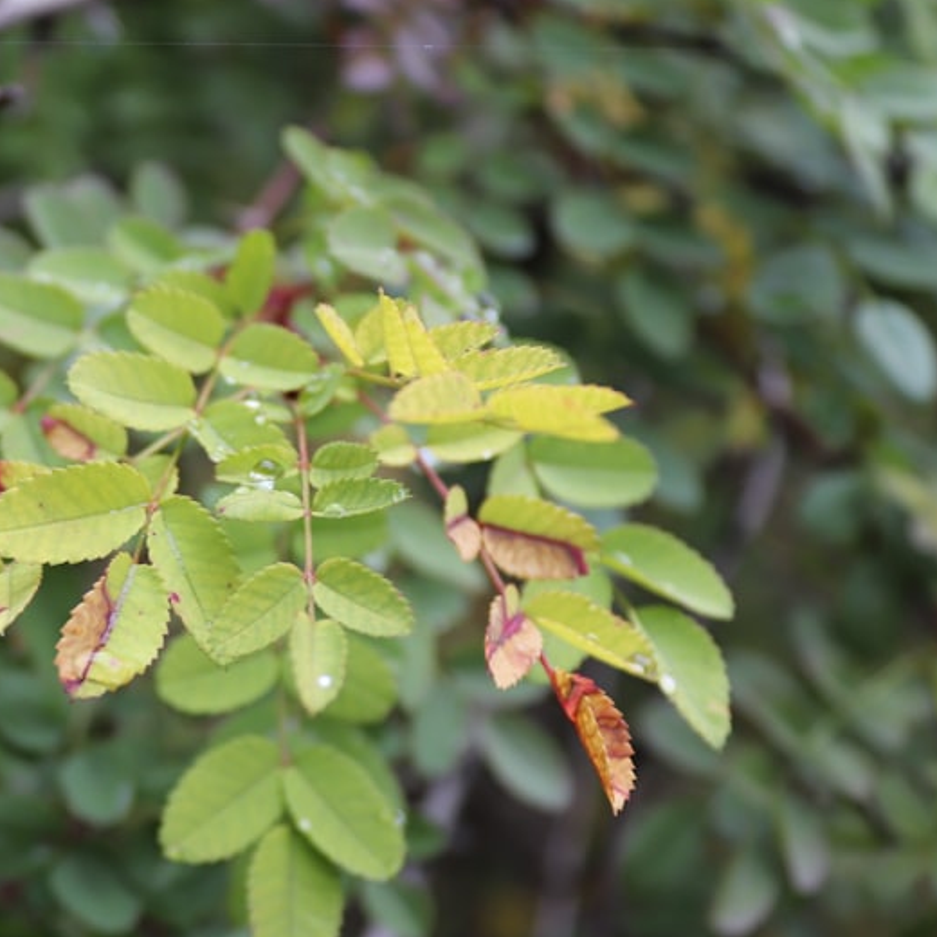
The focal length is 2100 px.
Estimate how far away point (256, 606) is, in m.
0.21
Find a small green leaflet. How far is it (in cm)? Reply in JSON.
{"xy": [69, 514], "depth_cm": 21.1}
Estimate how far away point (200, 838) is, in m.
0.24
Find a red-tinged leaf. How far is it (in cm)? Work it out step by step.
Position in the image: (599, 734)
Opposite edges: (570, 673), (629, 799)
Span in pixels = √((629 − 570)² + (799 − 673)²) = 139 px
Real span ≈ 1.4 cm
Depth = focal length × real span / span in pixels = 2100 × 1.4 / 139 = 21.2 cm
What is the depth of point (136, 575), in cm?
21.0
